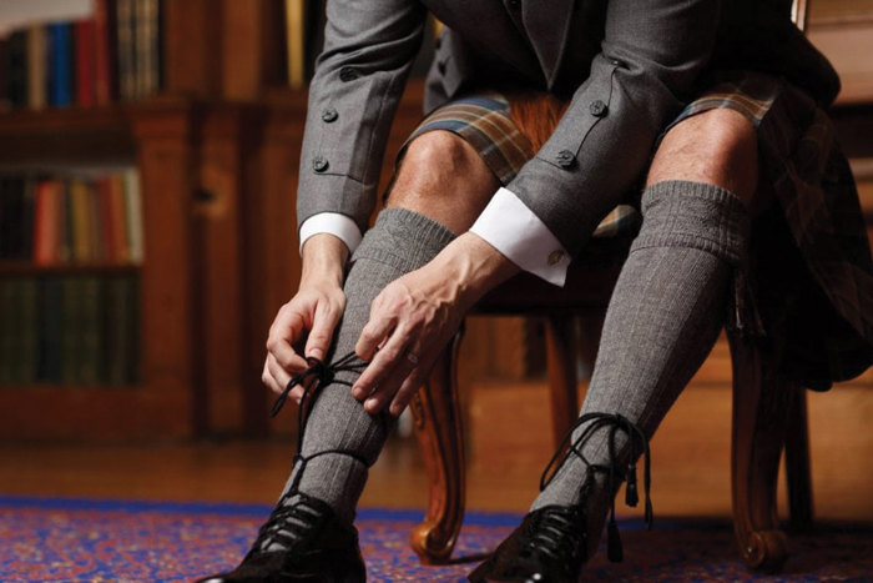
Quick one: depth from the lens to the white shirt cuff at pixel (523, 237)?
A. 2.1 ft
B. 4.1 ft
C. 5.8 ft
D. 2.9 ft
C. 5.8 ft
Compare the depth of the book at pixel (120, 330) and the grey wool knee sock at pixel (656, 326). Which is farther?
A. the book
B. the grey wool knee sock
A. the book
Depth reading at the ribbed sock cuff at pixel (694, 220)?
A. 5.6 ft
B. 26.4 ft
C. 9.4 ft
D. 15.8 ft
A. 5.6 ft
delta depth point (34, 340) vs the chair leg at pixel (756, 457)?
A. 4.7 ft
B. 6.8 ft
B. 6.8 ft
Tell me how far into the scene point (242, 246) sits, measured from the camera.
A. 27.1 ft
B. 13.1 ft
B. 13.1 ft
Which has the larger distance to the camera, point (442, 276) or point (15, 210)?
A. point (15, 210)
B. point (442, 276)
A. point (15, 210)
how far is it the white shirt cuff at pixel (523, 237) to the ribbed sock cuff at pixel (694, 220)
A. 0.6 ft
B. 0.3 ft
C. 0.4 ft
A. 0.6 ft
